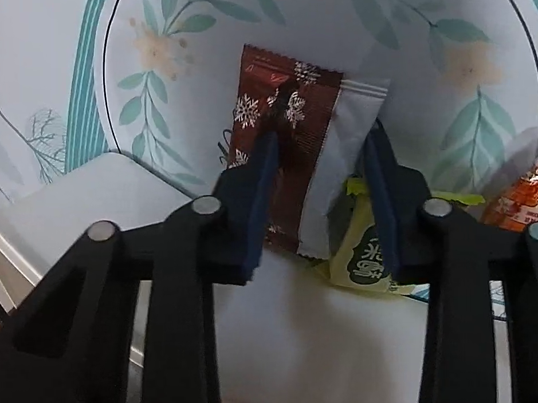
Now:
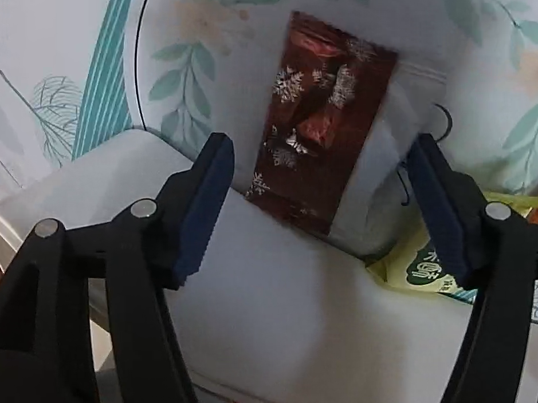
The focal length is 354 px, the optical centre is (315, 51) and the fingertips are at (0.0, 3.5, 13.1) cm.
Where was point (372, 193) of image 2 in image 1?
[328, 205]
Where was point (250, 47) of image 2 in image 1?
[192, 71]
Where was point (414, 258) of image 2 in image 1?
[352, 256]
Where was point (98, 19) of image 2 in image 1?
[72, 56]
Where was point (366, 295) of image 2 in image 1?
[330, 301]
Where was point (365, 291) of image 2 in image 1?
[326, 296]
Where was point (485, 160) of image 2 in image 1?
[425, 162]
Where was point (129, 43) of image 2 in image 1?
[98, 76]
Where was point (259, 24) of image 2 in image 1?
[196, 50]
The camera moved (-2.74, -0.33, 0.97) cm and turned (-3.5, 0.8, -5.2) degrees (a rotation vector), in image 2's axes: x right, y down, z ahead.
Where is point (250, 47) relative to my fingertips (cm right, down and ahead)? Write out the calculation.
In image 1: (192, 71)
Lens distortion: small
With the camera's turn undone = (192, 71) rotated by (3.5, -0.8, 5.2) degrees = (186, 38)
Disparity in x = 186 - 250 = -64 px
Pixels from centre = 186 - 315 = -129 px
Depth = (focal length * move right - pixels from centre * move ahead) / disparity = (354 * (-2.74) - (-129) * 0.97) / (-64) = (-969.96 - (-125.13)) / (-64) = -844.83 / (-64) = 13.2 cm
Right of the camera = (x - centre x) * depth / focal length = (250 - 315) * 13.2 / 354 = -2.4 cm
Down from the camera = (y - centre y) * depth / focal length = (47 - 51) * 13.2 / 354 = -0.1 cm
Offset = (right, down, depth) - fingertips = (-2.4, -0.1, 13.2) - (0.0, 3.5, 13.1) = (-2.4, -3.6, 0.1) cm
Between the fingers? no
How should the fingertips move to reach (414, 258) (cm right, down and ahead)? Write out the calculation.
In image 1: (352, 256)
Lens distortion: too large to triangulate
Depth ~ 11.7 cm
Right of the camera ~ 3.9 cm
Down from the camera ~ 8.1 cm
Offset = (right, down, depth) - fingertips = (3.9, 8.1, 11.7) - (0.0, 3.5, 13.1) = (3.9, 4.6, -1.4) cm
Between the fingers? no
